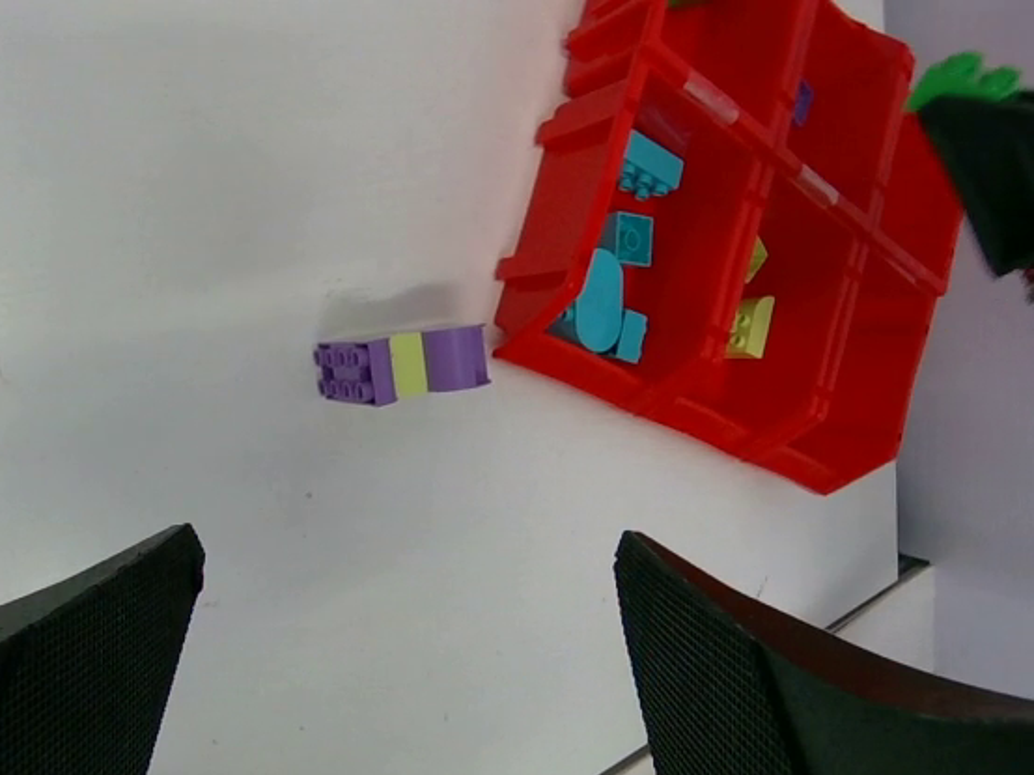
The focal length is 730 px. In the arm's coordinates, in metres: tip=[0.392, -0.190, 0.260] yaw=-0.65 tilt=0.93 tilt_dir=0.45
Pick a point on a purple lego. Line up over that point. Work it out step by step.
Purple lego: pixel (456, 353)
Spot straight below the gripper: (166, 450)
Offset right in the picture ≈ 0.133 m
Offset up in the picture ≈ 0.050 m
Picture right, in the arm's axes = (cos(yaw), sin(yaw)) = (cos(-0.65), sin(-0.65)) = (0.796, -0.605)
Picture up, in the arm's axes = (-sin(yaw), cos(yaw)) = (0.605, 0.796)
Move = offset right · picture right + offset up · picture up = 0.133 · (0.796, -0.605) + 0.050 · (0.605, 0.796) = (0.136, -0.041) m
Target = tip + move = (0.392, -0.190) + (0.136, -0.041) = (0.528, -0.231) m
Distance to move = √(0.136² + (-0.041)²) = 0.142 m
Lined up before the move (within 0.02 m)? 0.142 ≥ 0.02, so no
